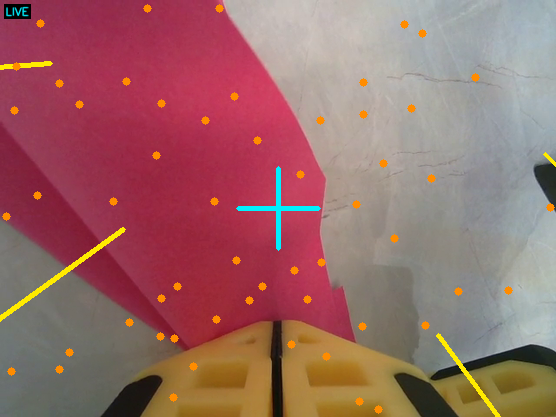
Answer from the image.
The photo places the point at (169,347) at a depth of 0.080 metres.
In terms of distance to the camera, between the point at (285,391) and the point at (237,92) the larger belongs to the point at (237,92).
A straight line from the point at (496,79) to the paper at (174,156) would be 0.145 metres long.
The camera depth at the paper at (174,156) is 0.076 metres.
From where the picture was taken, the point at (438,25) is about 0.123 metres away.
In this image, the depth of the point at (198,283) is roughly 0.081 metres.
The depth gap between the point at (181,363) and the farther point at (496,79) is 0.079 metres.
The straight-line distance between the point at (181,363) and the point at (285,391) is 0.022 metres.
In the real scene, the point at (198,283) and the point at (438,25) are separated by 0.123 metres, point to point.
